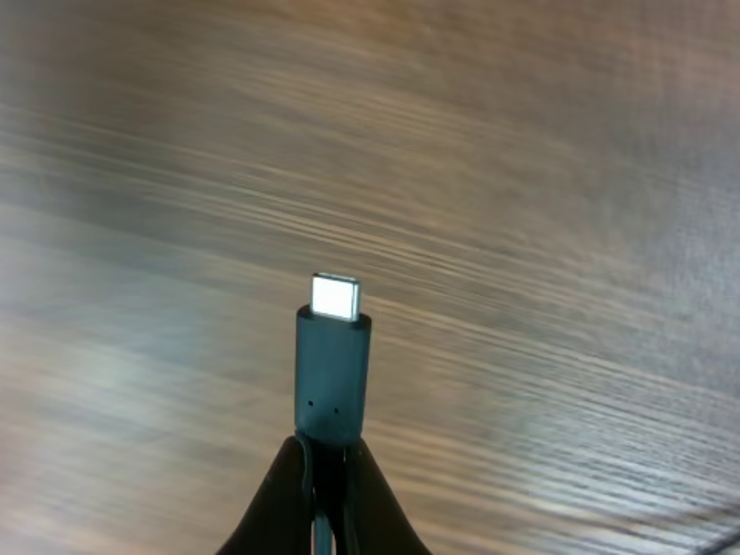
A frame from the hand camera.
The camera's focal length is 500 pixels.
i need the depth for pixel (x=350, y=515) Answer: 6.5 cm from the camera.
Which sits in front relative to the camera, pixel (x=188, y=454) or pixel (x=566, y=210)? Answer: Looks like pixel (x=566, y=210).
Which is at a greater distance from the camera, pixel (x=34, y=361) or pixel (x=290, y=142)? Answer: Pixel (x=34, y=361) is more distant.
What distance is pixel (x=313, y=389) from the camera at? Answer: Pixel (x=313, y=389) sits about 8.5 cm away.
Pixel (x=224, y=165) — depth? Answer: 15.6 cm, roughly.
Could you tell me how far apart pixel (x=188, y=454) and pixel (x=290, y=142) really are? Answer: About 12.5 cm apart.
